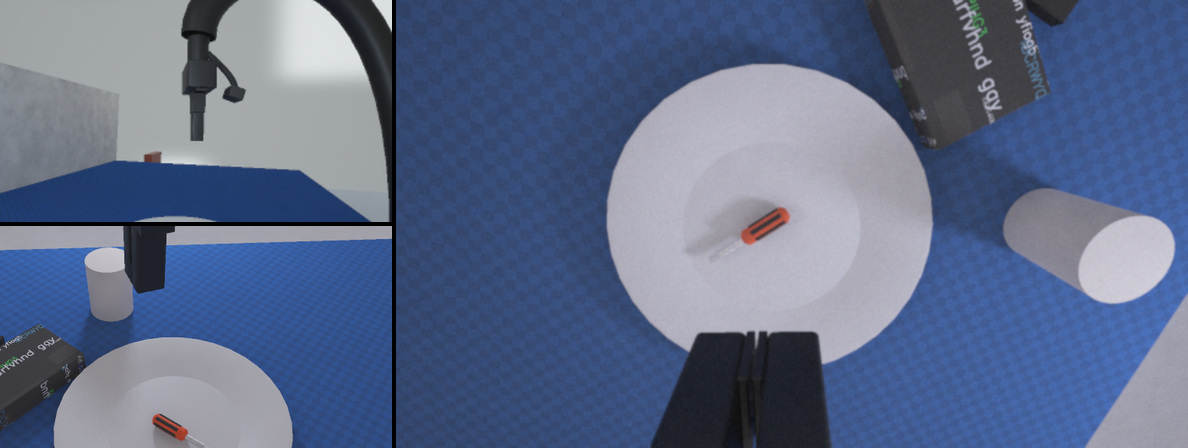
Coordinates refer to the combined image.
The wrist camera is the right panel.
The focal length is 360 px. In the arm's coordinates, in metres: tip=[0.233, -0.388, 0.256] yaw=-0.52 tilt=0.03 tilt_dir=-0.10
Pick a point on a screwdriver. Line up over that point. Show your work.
Screwdriver: pixel (755, 231)
Where the gripper would land: (773, 196)
Offset right in the picture ≈ -0.015 m
Offset up in the picture ≈ -0.026 m
Picture right, in the arm's axes = (cos(yaw), sin(yaw)) = (cos(-0.52), sin(-0.52)) = (0.868, -0.497)
Picture up, in the arm's axes = (-sin(yaw), cos(yaw)) = (0.497, 0.868)
Move = offset right × picture right + offset up × picture up = -0.015 × (0.868, -0.497) + (-0.026) × (0.497, 0.868) = (-0.026, -0.015) m
Goal = tip + move = (0.233, -0.388) + (-0.026, -0.015) = (0.207, -0.403) m
Distance to move = √((-0.026)² + (-0.015)²) = 0.030 m
Lined up before moving (within 0.02 m)? 0.030 ≥ 0.02, so no
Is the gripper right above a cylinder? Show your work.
Cylinder: pixel (1090, 243)
Where the gripper would land: (773, 196)
Offset right in the picture ≈ 0.207 m
Offset up in the picture ≈ -0.017 m
Picture right, in the arm's axes = (cos(yaw), sin(yaw)) = (cos(-0.52), sin(-0.52)) = (0.868, -0.497)
Picture up, in the arm's axes = (-sin(yaw), cos(yaw)) = (0.497, 0.868)
Move = offset right × picture right + offset up × picture up = 0.207 × (0.868, -0.497) + (-0.017) × (0.497, 0.868) = (0.171, -0.118) m
Goal = tip + move = (0.233, -0.388) + (0.171, -0.118) = (0.404, -0.506) m
Distance to move = √(0.171² + (-0.118)²) = 0.208 m
Lined up (within 0.02 m)? 0.208 ≥ 0.02, so no
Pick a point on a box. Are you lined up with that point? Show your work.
Box: pixel (959, 61)
Where the gripper would land: (773, 196)
Offset right in the picture ≈ 0.132 m
Offset up in the picture ≈ 0.098 m
Picture right, in the arm's axes = (cos(yaw), sin(yaw)) = (cos(-0.52), sin(-0.52)) = (0.868, -0.497)
Picture up, in the arm's axes = (-sin(yaw), cos(yaw)) = (0.497, 0.868)
Move = offset right × picture right + offset up × picture up = 0.132 × (0.868, -0.497) + 0.098 × (0.497, 0.868) = (0.163, 0.019) m
Goal = tip + move = (0.233, -0.388) + (0.163, 0.019) = (0.396, -0.369) m
Distance to move = √(0.163² + 0.019²) = 0.164 m
Lined up (within 0.02 m)? 0.164 ≥ 0.02, so no
